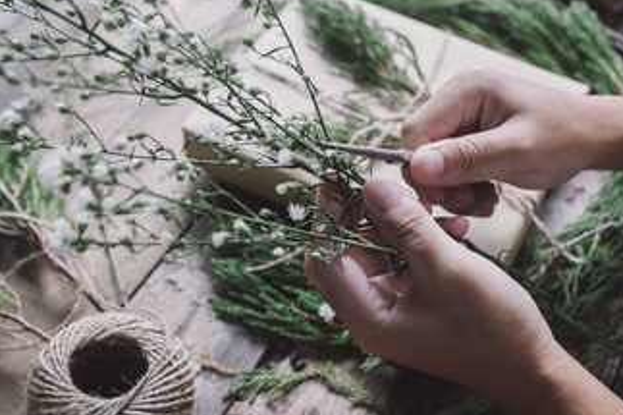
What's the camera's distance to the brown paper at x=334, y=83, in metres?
0.700 metres

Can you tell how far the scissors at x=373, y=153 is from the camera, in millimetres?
555 millimetres

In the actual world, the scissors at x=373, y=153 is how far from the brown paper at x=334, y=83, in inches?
6.1 inches

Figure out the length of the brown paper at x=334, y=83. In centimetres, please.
25.5 centimetres

